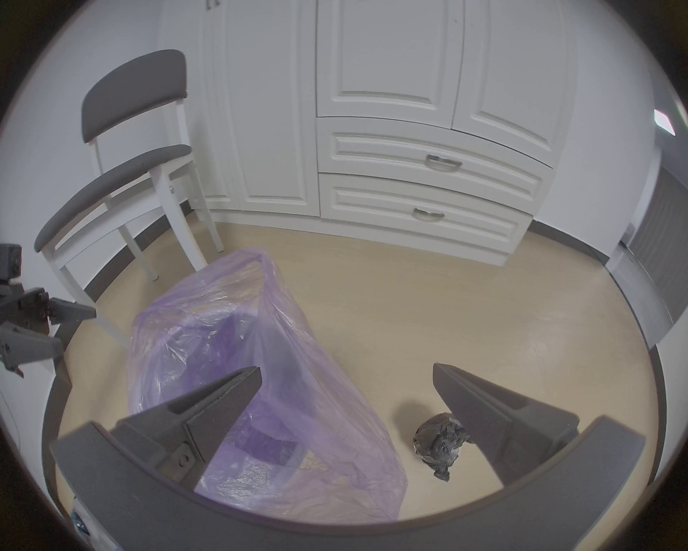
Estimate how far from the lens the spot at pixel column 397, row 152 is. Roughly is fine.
48 centimeters
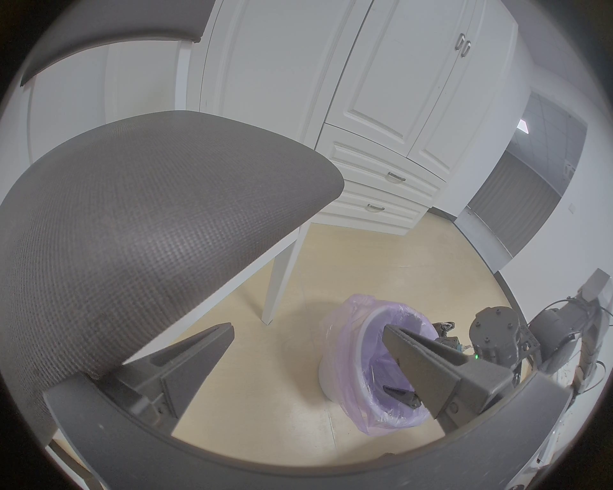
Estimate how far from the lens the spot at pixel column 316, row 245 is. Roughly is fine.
72 centimeters
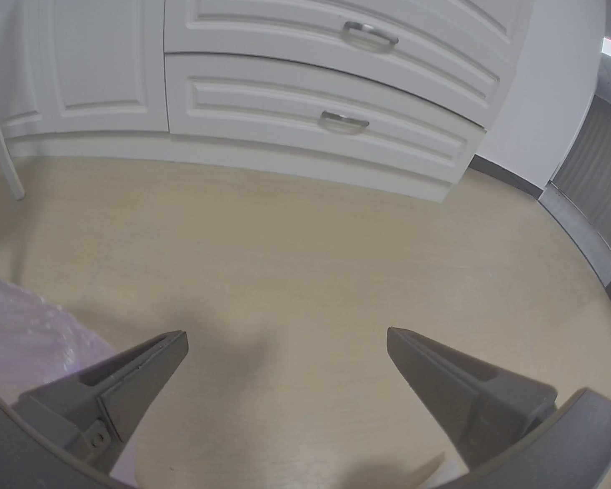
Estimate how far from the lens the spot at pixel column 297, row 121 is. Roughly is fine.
42 centimeters
